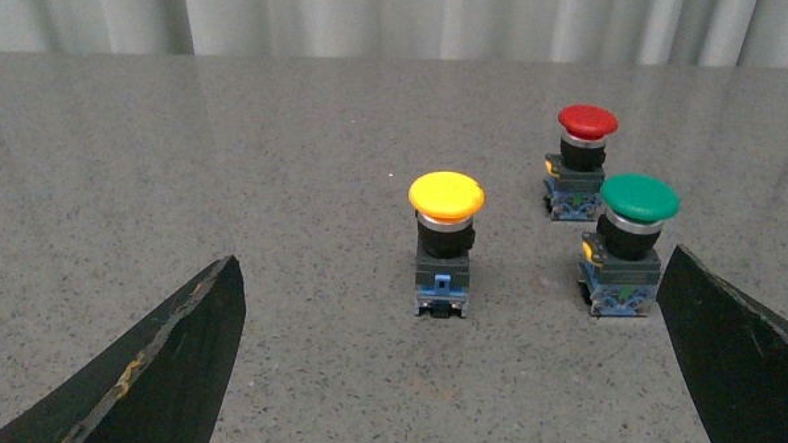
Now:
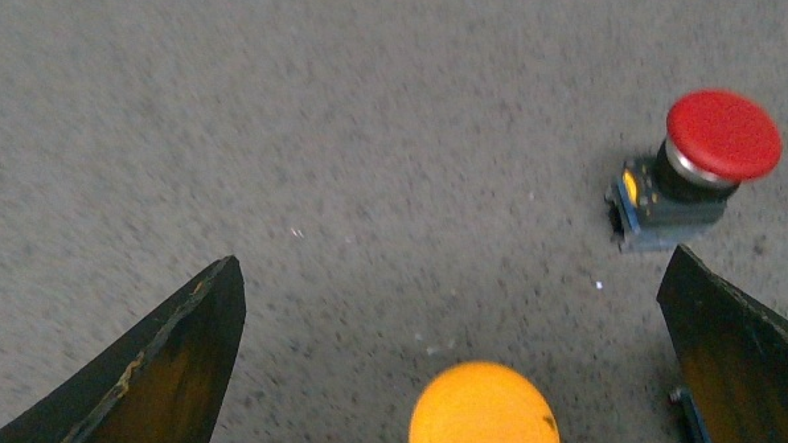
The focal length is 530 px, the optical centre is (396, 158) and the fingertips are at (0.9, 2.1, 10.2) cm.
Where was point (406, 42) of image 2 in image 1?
[423, 130]
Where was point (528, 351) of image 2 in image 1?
[487, 257]
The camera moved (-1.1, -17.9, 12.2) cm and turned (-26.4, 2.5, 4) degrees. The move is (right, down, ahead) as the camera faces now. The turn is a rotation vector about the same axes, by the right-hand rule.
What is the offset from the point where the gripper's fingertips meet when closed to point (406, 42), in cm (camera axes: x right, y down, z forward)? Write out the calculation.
In image 1: (423, 130)
Lens distortion: small
Without the rotation = (423, 130) rotated by (26.4, -2.5, -4) degrees = (390, -142)
Parallax in y = -142 - 42 = -184 px
Pixels from centre = -142 - 158 = -300 px
Depth = (focal length · move down - pixels from centre · move ahead) / parallax = (530 · (-17.9) - (-300) · 12.2) / (-184) = (-9487 - (-3660)) / (-184) = -5827 / (-184) = 31.7 cm
Right of the camera = (x - centre x) · depth / focal length = (406 - 396) · 31.7 / 530 = 0.6 cm
Down from the camera = (y - centre y) · depth / focal length = (42 - 158) · 31.7 / 530 = -6.9 cm
From the fingertips = (right, down, depth) - fingertips = (0.6, -6.9, 31.7) - (0.9, 2.1, 10.2) = (-0.3, -9.0, 21.5) cm
Between the fingers? no
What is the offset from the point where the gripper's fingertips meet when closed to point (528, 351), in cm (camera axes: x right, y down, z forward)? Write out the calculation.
In image 1: (487, 257)
Lens distortion: small
Without the rotation = (487, 257) rotated by (26.4, -2.5, -4) degrees = (463, 2)
Parallax in y = 2 - 351 = -349 px
Pixels from centre = 2 - 158 = -156 px
Depth = (focal length · move down - pixels from centre · move ahead) / parallax = (530 · (-17.9) - (-156) · 12.2) / (-349) = (-9487 - (-1903.2)) / (-349) = -7583.8 / (-349) = 21.7 cm
Right of the camera = (x - centre x) · depth / focal length = (528 - 396) · 21.7 / 530 = 5.4 cm
Down from the camera = (y - centre y) · depth / focal length = (351 - 158) · 21.7 / 530 = 7.9 cm
From the fingertips = (right, down, depth) - fingertips = (5.4, 7.9, 21.7) - (0.9, 2.1, 10.2) = (4.5, 5.8, 11.5) cm
Between the fingers? no
